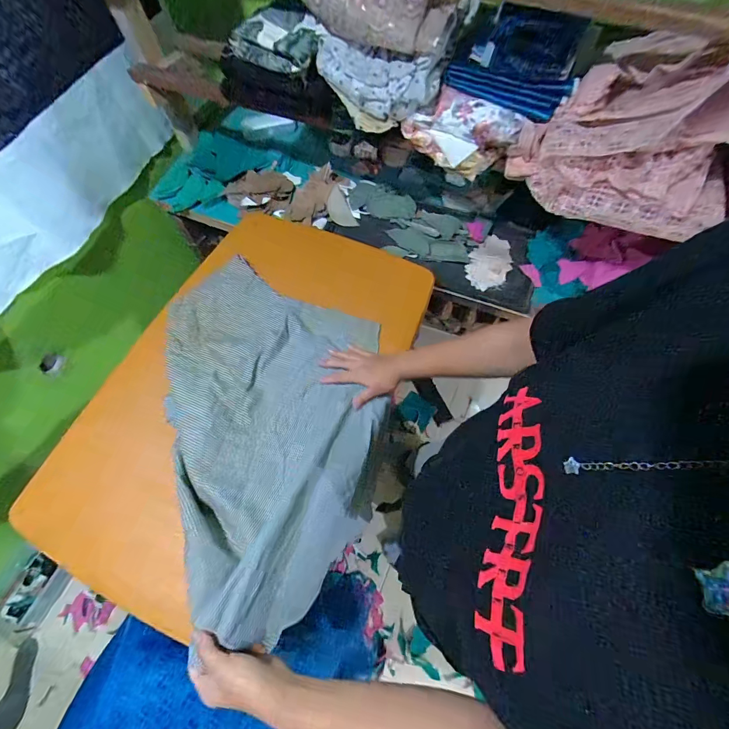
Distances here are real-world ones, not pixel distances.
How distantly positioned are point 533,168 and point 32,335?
4.832ft

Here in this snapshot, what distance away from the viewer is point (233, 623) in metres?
0.43

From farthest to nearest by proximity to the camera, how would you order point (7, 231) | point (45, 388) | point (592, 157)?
point (45, 388)
point (7, 231)
point (592, 157)

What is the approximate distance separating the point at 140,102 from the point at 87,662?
5.106ft

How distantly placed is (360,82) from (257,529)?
721 mm

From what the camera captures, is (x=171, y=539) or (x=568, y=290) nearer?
(x=171, y=539)

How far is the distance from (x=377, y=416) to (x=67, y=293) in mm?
1181

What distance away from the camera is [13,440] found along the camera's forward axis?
1.17 m

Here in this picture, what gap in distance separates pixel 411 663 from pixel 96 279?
1.53 metres

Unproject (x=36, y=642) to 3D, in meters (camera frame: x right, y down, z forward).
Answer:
(-0.981, 0.833, 1.079)

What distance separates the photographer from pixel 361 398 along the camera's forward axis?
61.5 centimetres

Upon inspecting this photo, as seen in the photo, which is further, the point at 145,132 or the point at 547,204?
the point at 145,132

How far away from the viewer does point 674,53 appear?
0.52 m

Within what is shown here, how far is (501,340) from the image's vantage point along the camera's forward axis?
46.0 cm

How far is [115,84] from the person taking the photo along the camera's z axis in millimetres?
827

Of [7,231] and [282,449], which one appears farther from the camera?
[7,231]

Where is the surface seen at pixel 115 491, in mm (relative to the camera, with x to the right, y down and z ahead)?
(-386, 198, 560)

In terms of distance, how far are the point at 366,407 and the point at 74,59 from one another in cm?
93.0

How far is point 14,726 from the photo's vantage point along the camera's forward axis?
40.08 inches

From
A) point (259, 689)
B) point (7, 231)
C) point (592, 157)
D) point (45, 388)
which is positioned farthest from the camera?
point (45, 388)

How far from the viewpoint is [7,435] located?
1.16 meters

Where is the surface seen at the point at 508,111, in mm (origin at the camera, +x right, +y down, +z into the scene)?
(230, -404, 575)

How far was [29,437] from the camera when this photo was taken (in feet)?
3.94
